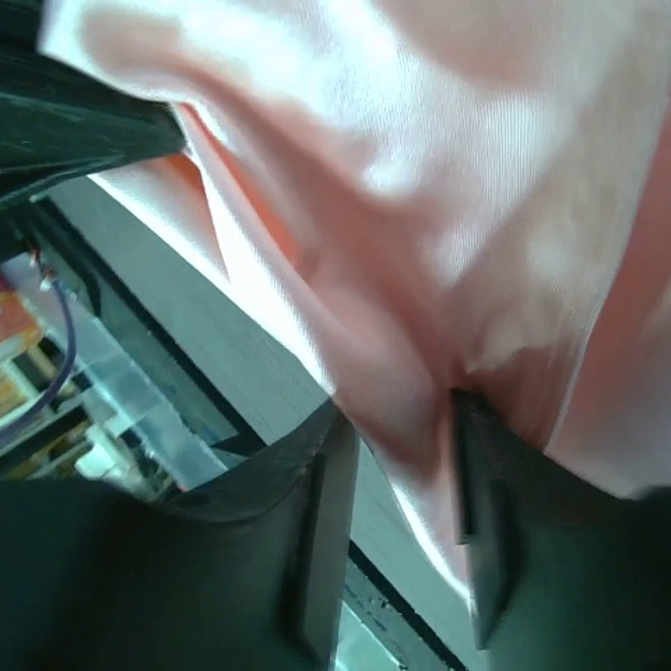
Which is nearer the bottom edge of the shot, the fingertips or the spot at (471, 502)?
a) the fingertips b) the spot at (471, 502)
b

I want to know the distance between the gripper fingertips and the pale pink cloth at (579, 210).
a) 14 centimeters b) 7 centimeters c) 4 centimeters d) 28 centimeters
b

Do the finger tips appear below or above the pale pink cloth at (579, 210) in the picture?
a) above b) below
b

